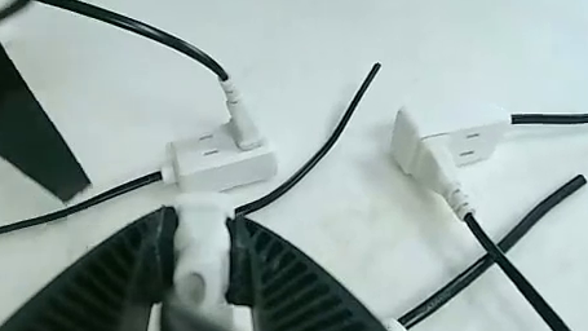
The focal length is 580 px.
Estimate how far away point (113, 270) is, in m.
0.108
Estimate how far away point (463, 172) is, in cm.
28.5
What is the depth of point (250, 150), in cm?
27.6
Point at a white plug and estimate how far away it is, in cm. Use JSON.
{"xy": [437, 138], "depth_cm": 26.6}
